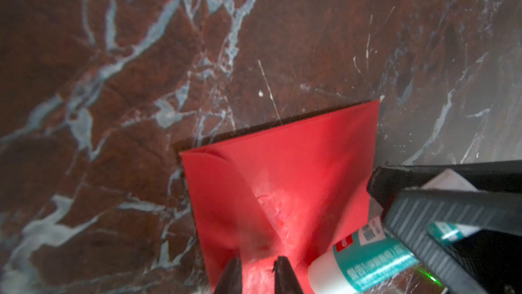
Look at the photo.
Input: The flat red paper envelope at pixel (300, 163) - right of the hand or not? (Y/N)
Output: Y.
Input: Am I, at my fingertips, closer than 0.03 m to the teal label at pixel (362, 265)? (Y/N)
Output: N.
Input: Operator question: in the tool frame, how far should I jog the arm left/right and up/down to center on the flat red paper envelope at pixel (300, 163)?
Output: 0.021 m right, then 0.036 m up.
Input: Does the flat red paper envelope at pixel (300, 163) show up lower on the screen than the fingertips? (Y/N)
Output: N.
